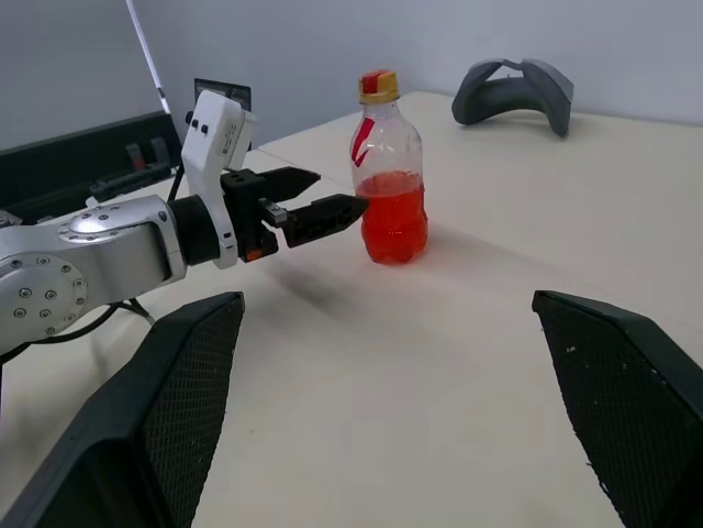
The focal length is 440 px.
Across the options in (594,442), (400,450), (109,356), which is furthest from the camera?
(109,356)

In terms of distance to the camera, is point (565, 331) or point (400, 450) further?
point (400, 450)

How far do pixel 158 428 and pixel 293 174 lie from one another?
32.0cm

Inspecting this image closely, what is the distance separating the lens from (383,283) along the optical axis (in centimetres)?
38.3

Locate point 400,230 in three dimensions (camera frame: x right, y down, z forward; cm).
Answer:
(4.7, -2.9, 37.4)

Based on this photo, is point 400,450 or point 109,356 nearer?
point 400,450

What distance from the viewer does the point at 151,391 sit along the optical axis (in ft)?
0.200

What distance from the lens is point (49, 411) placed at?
0.309 meters

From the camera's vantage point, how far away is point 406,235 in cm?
37.8

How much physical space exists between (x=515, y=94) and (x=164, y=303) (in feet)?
1.783

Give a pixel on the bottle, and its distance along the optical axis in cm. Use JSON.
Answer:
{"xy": [389, 175], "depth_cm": 34.9}

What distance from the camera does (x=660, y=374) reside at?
0.208 ft

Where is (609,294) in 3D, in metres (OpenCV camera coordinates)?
(0.199, 0.023, 0.326)

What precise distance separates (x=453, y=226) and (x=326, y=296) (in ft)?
0.523

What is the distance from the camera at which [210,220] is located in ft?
0.990

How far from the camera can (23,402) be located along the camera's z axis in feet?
1.055

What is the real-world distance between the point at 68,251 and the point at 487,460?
0.877ft

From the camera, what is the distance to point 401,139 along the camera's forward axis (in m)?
0.346
